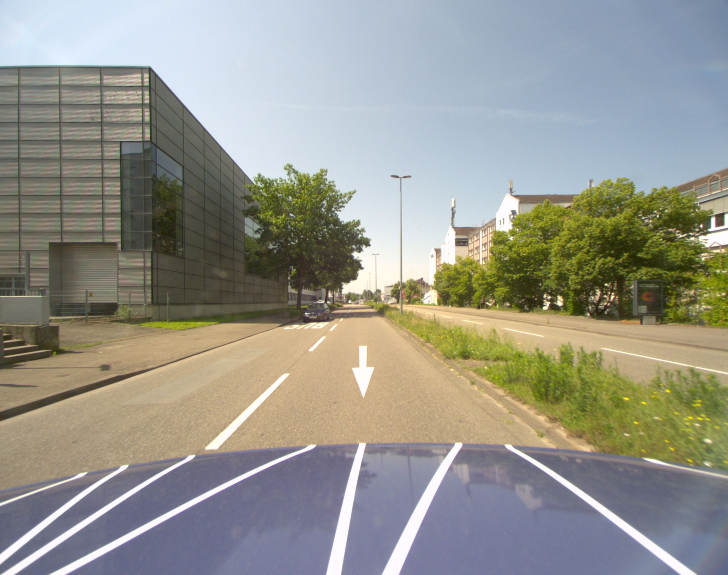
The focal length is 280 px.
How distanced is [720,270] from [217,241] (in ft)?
106

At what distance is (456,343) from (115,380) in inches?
309

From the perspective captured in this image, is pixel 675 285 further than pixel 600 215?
No

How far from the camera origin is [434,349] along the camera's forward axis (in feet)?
25.6

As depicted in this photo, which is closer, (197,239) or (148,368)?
(148,368)

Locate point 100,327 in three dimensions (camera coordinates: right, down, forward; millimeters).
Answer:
(-12049, 1857, 12844)

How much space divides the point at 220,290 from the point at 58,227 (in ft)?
34.9

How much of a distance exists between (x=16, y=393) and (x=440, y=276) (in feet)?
178

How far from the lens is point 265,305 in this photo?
37932 millimetres

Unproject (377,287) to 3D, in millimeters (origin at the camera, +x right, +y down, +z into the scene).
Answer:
(2517, 156, 55450)

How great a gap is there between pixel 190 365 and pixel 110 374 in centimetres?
166

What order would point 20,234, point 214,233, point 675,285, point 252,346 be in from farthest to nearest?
1. point 214,233
2. point 20,234
3. point 675,285
4. point 252,346

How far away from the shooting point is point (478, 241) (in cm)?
6250

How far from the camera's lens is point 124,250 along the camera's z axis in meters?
17.5

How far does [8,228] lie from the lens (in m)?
17.3

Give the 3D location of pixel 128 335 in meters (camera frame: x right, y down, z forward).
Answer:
(-10.01, 2.04, 11.95)

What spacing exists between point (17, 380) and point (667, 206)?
27.9 meters

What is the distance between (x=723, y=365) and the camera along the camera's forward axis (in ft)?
23.6

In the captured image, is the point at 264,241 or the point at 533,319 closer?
the point at 533,319

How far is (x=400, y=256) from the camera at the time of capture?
20741mm

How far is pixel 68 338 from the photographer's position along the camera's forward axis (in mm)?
10220

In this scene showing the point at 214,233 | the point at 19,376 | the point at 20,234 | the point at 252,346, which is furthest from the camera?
the point at 214,233

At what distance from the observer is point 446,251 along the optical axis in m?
74.8
